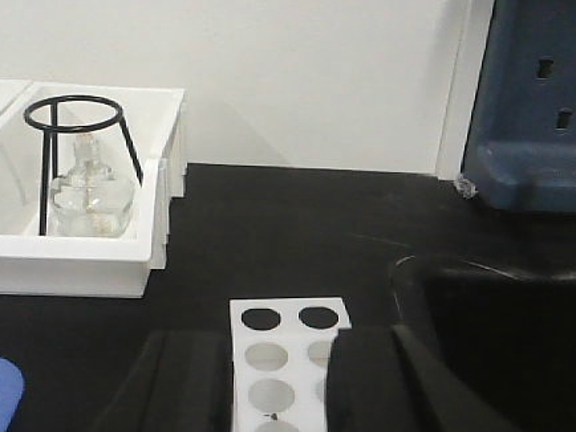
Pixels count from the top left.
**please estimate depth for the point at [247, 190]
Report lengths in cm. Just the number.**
72.8

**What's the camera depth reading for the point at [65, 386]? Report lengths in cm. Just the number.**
45.9

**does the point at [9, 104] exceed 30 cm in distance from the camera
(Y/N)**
Y

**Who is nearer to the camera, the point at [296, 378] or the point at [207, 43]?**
point at [296, 378]

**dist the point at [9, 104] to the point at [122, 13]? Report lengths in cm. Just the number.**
16.1

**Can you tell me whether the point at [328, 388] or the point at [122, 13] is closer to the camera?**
point at [328, 388]

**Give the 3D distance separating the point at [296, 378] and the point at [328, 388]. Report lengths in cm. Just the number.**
24.2

